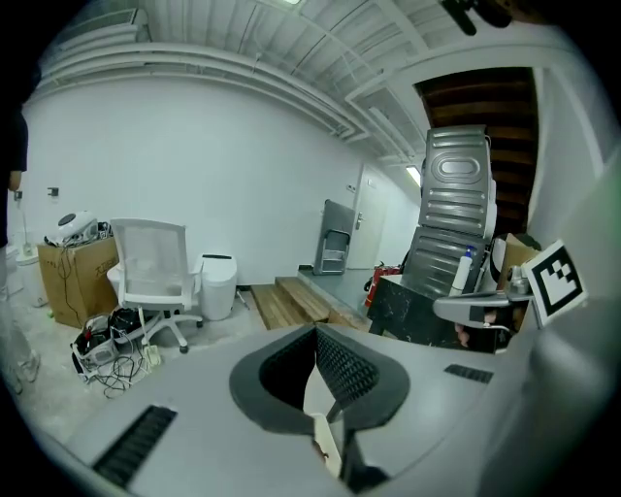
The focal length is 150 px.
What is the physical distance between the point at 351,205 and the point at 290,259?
1.448m

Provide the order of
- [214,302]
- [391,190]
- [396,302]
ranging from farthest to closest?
1. [391,190]
2. [214,302]
3. [396,302]

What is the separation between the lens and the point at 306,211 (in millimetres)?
2057

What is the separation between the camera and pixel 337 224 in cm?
218.1

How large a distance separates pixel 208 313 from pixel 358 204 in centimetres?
272.7

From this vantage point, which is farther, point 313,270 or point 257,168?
point 313,270

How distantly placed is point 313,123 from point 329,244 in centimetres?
183.3

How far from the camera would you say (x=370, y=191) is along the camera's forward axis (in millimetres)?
2720

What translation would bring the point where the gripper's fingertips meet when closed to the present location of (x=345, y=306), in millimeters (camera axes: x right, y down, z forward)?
(309, 498, 1259)

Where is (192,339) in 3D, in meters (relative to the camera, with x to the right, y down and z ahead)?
(-0.938, 0.695, 0.847)

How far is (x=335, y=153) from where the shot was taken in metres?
2.105

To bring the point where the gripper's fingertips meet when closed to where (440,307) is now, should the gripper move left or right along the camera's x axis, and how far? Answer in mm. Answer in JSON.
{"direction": "right", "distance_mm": 166}

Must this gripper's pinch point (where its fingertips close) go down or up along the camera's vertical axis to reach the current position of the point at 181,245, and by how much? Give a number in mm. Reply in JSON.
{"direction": "up", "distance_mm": 79}

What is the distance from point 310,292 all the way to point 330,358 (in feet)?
5.632

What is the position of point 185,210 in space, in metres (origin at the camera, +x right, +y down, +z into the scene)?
(-1.346, -0.421, 1.241)

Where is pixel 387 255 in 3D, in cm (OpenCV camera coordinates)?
(189.2, 15.0, 352.5)

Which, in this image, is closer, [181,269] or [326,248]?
[181,269]

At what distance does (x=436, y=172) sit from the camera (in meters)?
0.824

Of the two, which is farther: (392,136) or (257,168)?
(392,136)

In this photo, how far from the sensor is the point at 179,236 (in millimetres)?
603

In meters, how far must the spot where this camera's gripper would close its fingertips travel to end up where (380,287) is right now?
0.387

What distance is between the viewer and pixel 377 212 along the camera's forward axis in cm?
297.5

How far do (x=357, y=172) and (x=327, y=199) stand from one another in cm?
102.5

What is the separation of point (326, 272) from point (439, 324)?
6.406 feet

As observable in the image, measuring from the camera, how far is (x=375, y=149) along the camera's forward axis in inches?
97.53

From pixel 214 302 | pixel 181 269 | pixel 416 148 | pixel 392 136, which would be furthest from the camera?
pixel 416 148

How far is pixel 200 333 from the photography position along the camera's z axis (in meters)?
0.932
